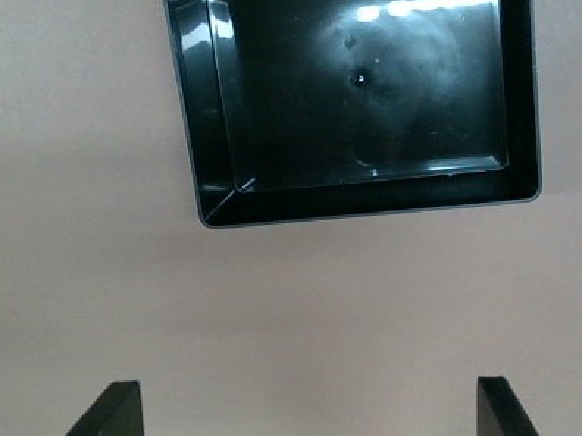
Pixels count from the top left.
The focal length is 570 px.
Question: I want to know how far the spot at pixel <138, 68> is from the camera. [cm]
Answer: The depth is 62.6 centimetres.

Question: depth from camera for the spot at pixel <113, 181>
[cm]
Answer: Looks like 66.7 centimetres.

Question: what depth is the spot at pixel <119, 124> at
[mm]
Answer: It's about 647 millimetres away.

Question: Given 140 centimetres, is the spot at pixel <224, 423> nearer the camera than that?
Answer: Yes

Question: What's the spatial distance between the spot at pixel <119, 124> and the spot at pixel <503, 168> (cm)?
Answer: Approximately 42.1 centimetres.

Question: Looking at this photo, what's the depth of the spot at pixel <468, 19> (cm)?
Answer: Close to 54.7 centimetres.

